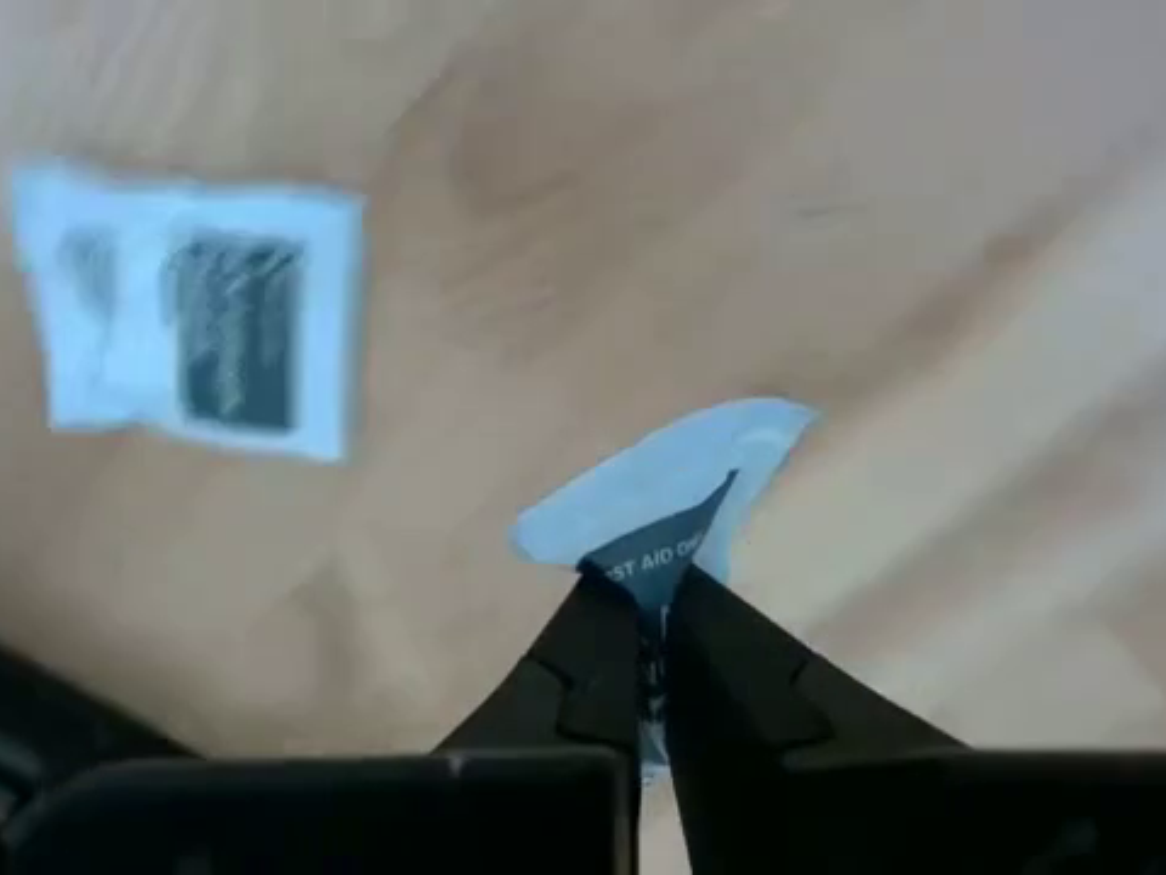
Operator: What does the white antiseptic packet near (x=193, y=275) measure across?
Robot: About 5.8 cm
